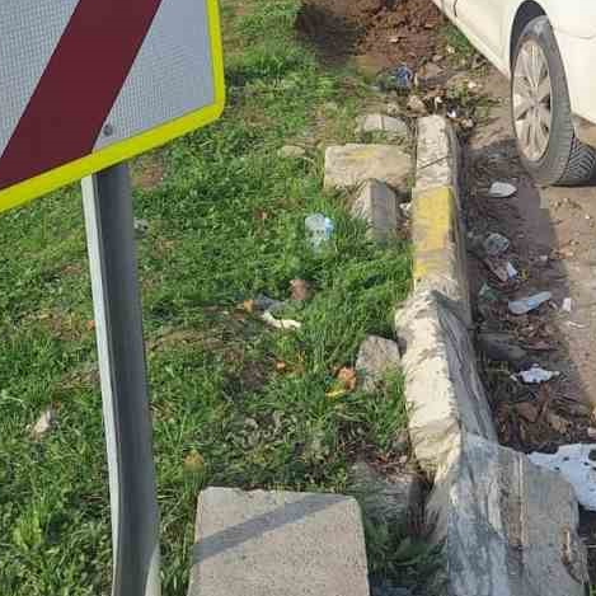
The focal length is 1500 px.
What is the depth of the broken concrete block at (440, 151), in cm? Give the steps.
Opposite edges: (437, 115), (437, 186)
Actual size ≈ 27.7 cm
Size in pixels = 186 − 115 = 71 px
Distance = focal length × actual size / size in pixels = 1500 × 27.7 / 71 = 585.2 cm
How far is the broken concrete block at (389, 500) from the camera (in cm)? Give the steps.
Opposite edges: (350, 492), (421, 492)
Actual size ≈ 16.4 cm
Size in pixels = 421 − 350 = 71 px
Distance = focal length × actual size / size in pixels = 1500 × 16.4 / 71 = 346.5 cm
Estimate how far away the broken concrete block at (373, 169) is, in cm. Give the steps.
Opposite edges: (323, 168), (413, 168)
Actual size ≈ 33.9 cm
Size in pixels = 413 − 323 = 90 px
Distance = focal length × actual size / size in pixels = 1500 × 33.9 / 90 = 565.0 cm
